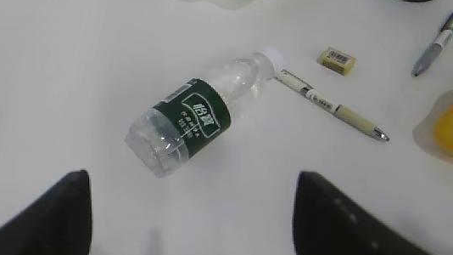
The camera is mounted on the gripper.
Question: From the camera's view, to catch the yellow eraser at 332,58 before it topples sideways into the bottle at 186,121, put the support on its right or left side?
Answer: Left.

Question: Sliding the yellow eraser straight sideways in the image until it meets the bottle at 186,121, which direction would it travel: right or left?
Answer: Left.

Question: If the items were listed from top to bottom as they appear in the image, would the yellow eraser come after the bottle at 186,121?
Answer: No.

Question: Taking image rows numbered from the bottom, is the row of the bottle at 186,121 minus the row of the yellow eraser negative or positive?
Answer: Negative.

